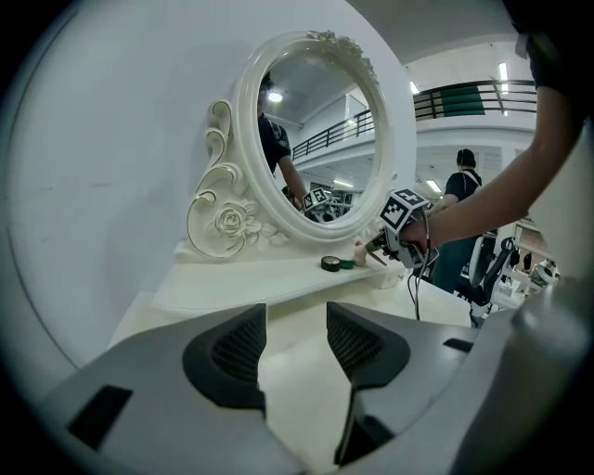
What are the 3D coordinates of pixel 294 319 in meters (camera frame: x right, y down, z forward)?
(0.001, 0.180, 0.273)

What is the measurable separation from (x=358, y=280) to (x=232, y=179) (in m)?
0.486

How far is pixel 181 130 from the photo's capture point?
195 mm

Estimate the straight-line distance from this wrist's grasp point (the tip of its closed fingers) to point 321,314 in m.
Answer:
0.231

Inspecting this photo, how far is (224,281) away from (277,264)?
0.126 metres

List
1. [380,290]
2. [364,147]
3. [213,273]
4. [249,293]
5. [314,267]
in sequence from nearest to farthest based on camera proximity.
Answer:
[249,293], [213,273], [314,267], [380,290], [364,147]

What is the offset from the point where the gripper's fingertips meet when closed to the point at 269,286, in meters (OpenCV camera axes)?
(-0.051, 0.035, 0.124)

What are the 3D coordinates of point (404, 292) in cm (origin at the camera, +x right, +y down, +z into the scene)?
(37.9, 19.8, 39.3)

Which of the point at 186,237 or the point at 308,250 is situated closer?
the point at 186,237

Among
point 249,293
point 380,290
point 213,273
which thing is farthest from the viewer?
point 380,290

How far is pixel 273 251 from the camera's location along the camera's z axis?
33.1cm

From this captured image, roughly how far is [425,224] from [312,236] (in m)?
0.255

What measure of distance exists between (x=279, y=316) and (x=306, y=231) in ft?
0.669

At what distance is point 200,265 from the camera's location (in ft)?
0.835

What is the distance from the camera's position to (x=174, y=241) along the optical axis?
244 millimetres

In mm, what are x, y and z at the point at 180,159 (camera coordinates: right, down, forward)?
(-226, -152, 214)

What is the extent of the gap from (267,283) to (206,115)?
0.351 metres

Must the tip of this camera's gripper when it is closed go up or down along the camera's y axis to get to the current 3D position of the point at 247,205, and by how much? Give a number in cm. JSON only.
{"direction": "up", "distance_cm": 11.4}

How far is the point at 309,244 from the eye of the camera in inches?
14.41

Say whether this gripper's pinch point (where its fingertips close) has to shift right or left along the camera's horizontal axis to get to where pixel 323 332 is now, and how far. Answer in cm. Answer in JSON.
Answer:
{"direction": "right", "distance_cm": 5.0}

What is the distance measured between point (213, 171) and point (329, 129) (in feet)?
15.051

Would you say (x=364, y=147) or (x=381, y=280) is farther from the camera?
(x=364, y=147)

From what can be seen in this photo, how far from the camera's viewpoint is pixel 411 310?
0.999 feet

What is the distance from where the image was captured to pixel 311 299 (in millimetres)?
345

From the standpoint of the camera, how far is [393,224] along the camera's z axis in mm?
254

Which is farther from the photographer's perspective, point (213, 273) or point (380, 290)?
point (380, 290)

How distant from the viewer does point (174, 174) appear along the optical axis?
0.217m
